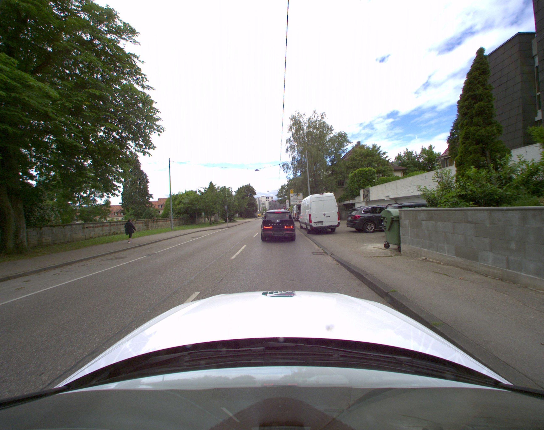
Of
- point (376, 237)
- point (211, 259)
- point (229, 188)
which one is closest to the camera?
point (211, 259)

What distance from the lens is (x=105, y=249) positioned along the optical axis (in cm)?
1103

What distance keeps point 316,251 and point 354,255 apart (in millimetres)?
1747

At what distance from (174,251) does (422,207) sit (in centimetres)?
999

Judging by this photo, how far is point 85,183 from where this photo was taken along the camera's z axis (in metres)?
14.1

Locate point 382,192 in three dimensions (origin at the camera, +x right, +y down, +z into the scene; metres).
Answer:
(9.36, -1.87, 17.92)

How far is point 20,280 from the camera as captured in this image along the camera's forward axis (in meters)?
6.06

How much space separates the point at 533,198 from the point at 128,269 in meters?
10.9

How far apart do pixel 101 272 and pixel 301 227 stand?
571 inches

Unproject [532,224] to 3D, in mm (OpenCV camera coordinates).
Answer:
(3948, 162, 3128)

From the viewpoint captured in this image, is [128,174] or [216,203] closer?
[128,174]

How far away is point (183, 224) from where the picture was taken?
34.7m

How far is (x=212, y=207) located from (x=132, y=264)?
24.2 metres

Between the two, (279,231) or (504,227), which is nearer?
(504,227)

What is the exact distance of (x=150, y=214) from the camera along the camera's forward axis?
37.2m

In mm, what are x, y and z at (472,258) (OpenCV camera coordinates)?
(3984, 899, 4117)

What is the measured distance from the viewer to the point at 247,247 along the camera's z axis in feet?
30.8

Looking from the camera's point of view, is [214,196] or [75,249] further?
[214,196]

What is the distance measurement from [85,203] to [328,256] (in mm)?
54283

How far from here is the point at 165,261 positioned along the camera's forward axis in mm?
7392

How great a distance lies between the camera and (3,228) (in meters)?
10.9

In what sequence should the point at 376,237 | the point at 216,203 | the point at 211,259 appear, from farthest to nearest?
the point at 216,203 > the point at 376,237 > the point at 211,259

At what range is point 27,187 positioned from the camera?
11282 mm
